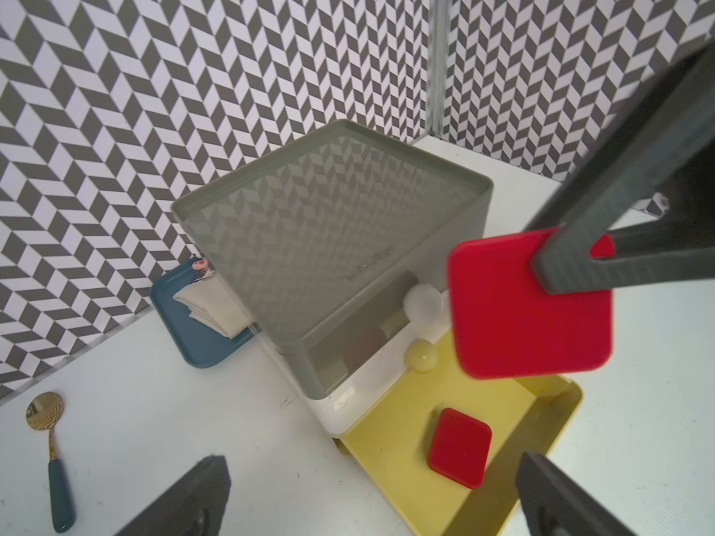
> between the held box at [528, 323] and point [336, 199] which is further from camera
point [336, 199]
> Point [412, 252] and point [656, 456]: which one is nearer to the camera?
point [412, 252]
> I need the actual distance from the held box at [528, 323] to point [388, 142], not the on-screen one.
23.4 centimeters
> Please estimate how far point [427, 210] lies from point [242, 204].
16.0 centimeters
